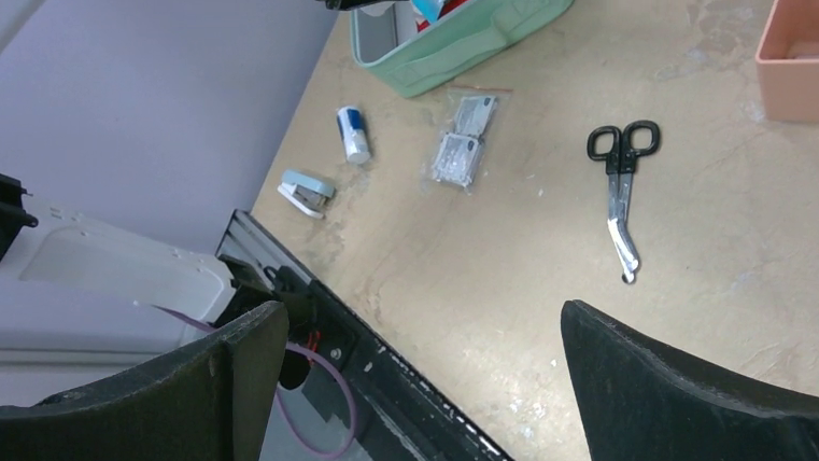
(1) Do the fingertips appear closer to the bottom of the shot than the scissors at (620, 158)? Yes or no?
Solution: Yes.
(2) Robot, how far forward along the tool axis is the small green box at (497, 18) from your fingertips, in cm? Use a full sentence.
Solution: Only counting the approach direction, the small green box at (497, 18) is forward of the fingertip plane by 40.0 cm.
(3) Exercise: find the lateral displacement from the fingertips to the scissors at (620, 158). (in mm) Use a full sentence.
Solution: The sideways correction needed to align the end effector with the scissors at (620, 158) is 173 mm right.
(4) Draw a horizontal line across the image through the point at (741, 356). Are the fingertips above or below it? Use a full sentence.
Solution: In the image, the fingertips are above the point at (741, 356).
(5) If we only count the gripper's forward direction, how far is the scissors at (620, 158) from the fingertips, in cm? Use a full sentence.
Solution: The axial distance from the jaws to the scissors at (620, 158) is 25.0 cm.
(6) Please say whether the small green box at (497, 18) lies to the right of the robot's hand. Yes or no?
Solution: yes
